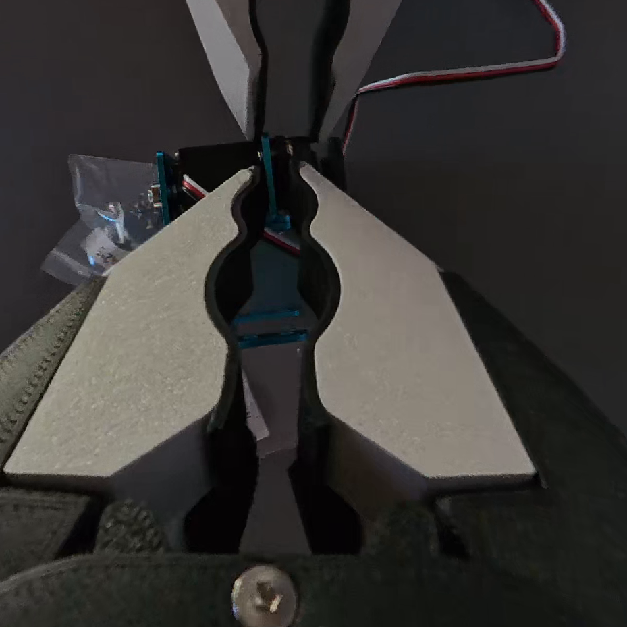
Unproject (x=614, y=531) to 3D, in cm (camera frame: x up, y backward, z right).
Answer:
(-2.2, -6.6, 3.2)

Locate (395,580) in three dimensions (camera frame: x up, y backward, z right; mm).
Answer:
(-24, -57, 7)

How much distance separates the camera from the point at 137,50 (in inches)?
7.87

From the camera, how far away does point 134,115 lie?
0.205m

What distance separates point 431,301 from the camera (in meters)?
0.092

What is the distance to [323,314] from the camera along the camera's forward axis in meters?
0.108

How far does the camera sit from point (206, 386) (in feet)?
0.255

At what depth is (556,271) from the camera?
0.187 m

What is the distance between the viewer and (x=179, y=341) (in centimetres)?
8.3

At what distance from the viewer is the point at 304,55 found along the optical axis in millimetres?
189

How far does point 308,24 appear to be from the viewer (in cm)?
18.6

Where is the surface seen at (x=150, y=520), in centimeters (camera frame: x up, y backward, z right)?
(-2.2, -6.3, -1.8)
